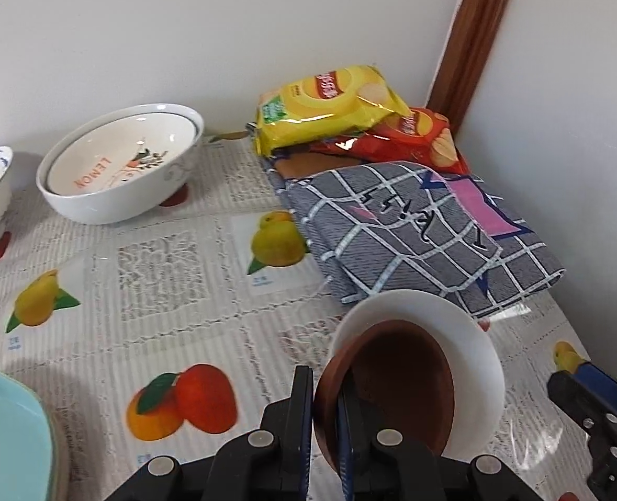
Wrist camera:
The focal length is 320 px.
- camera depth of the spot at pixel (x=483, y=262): 11.2 inches
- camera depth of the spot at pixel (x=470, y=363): 7.7 inches
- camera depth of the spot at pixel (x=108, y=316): 9.1 inches
